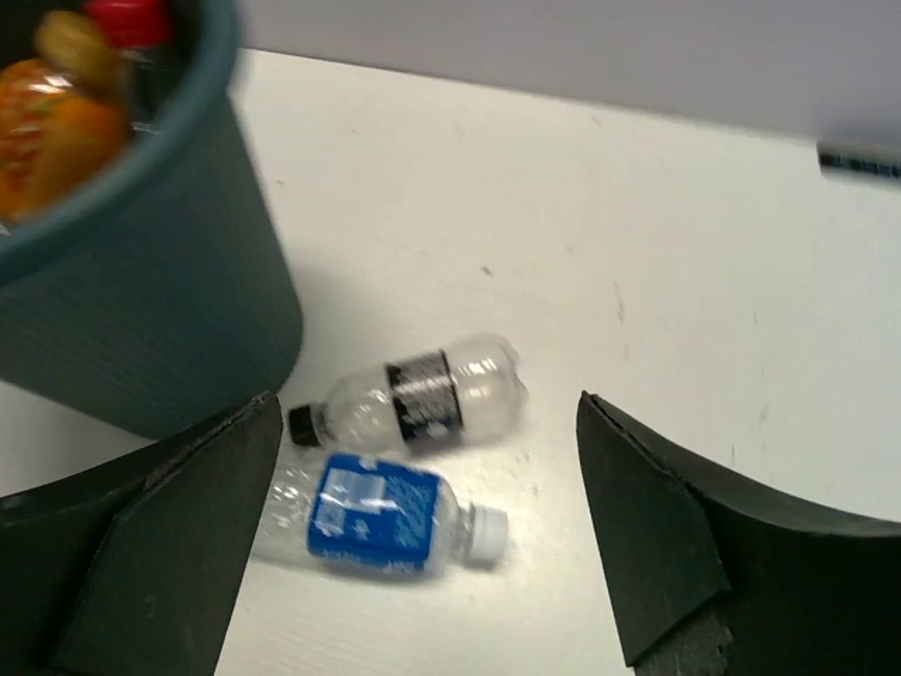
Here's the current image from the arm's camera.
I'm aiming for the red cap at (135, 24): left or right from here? left
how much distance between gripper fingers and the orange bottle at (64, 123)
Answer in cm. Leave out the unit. 27.2
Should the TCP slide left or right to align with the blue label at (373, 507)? left
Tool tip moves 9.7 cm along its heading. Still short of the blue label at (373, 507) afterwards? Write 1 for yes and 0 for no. 0
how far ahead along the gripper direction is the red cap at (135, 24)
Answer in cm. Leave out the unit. 20.2
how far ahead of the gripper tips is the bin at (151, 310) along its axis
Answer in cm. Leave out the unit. 8.4
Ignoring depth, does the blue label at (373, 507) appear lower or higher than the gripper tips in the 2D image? lower
